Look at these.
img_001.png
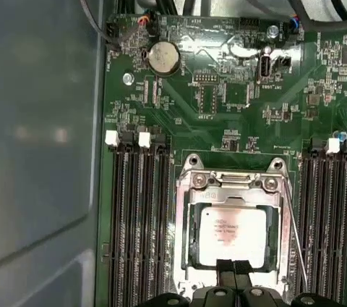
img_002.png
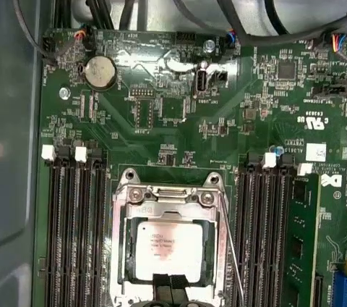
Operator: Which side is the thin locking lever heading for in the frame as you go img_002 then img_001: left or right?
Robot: right
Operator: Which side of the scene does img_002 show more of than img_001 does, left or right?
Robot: right
